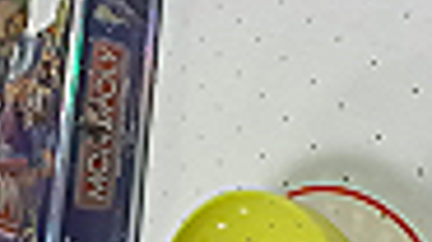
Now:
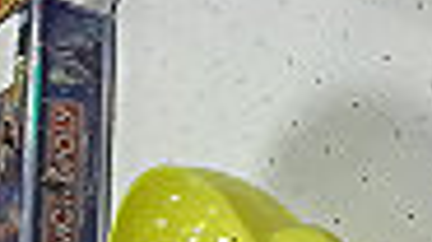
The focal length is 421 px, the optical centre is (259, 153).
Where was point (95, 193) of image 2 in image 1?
[133, 142]
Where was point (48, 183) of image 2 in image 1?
[86, 127]
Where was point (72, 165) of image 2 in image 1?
[111, 109]
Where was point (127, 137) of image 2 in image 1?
[171, 86]
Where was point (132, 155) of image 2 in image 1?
[174, 105]
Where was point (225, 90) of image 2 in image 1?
[289, 31]
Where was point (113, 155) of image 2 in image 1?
[154, 106]
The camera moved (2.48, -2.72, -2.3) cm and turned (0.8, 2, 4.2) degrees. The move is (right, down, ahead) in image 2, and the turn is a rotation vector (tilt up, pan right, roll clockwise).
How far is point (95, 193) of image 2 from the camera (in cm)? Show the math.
Same point in image 1: (133, 142)
Lens distortion: small
With the camera's turn undone = (133, 142) rotated by (-0.8, -2, -4.2) degrees = (117, 158)
Shift in y = 158 - 193 = -35 px
Pixels from centre = 158 - 153 = 5 px
Depth = (focal length · move down - pixels from centre · move ahead) / shift = (421 · (-2.72) - 5 · (-2.3)) / (-35) = (-1145.12 - (-11.5)) / (-35) = -1133.62 / (-35) = 32.4 cm
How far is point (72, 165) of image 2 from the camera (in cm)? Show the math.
Same point in image 1: (111, 109)
Lens distortion: small
With the camera's turn undone = (111, 109) rotated by (-0.8, -2, -4.2) degrees = (92, 126)
Shift in y = 126 - 165 = -39 px
Pixels from centre = 126 - 153 = -27 px
Depth = (focal length · move down - pixels from centre · move ahead) / shift = (421 · (-2.72) - (-27) · (-2.3)) / (-39) = (-1145.12 - 62.1) / (-39) = -1207.22 / (-39) = 31.0 cm
